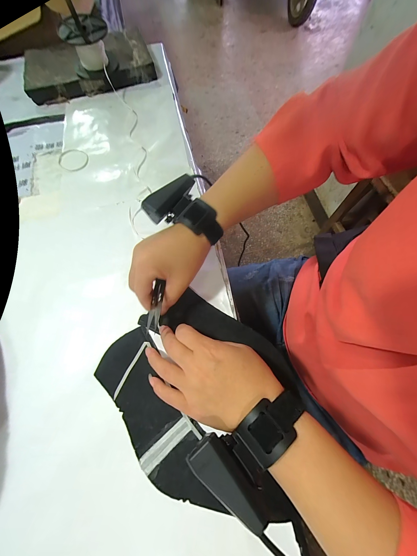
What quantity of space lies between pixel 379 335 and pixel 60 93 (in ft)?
2.333

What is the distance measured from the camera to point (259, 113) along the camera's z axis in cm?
121.5

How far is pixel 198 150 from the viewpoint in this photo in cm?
124.0

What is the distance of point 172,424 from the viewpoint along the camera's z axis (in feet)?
0.796

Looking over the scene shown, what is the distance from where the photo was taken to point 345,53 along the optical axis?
1292 millimetres

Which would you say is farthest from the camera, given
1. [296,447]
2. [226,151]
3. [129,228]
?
[226,151]

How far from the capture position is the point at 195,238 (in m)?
0.250

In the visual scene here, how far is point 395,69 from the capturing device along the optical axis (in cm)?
17.0

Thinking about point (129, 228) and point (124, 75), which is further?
point (124, 75)

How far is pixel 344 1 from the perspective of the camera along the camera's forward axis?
3.867ft

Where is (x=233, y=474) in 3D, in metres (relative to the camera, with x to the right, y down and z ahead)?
(0.020, 0.153, 0.170)

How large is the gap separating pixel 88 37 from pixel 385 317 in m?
0.663

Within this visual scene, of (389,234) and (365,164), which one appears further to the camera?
(365,164)

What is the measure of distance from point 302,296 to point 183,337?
235 mm

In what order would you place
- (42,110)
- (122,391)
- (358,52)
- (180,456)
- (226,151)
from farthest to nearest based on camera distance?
(226,151)
(358,52)
(42,110)
(122,391)
(180,456)

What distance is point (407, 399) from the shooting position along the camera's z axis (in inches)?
6.77

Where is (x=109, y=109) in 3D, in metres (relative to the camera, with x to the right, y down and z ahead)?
(-0.213, -0.363, 0.473)

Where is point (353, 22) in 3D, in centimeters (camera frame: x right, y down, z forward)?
(82.7, -146.0, 125.1)

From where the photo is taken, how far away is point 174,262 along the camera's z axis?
0.806 feet

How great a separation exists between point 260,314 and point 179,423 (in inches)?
9.34

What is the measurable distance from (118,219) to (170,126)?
0.236 m

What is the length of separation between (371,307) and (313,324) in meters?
0.129

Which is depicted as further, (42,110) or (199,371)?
(42,110)
